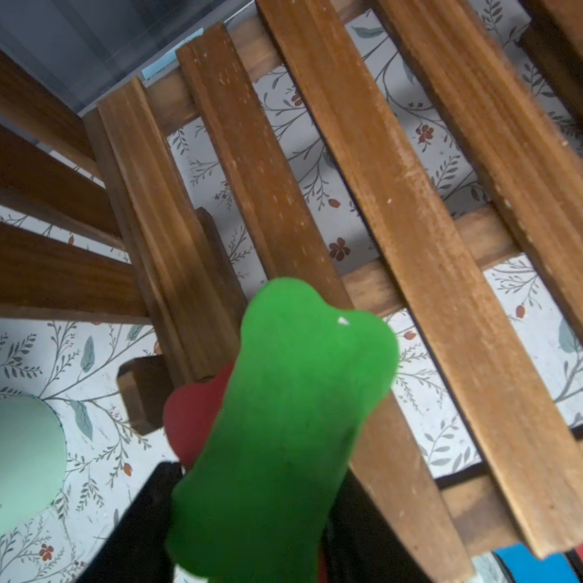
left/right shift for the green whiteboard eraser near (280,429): right by 0.007 meters
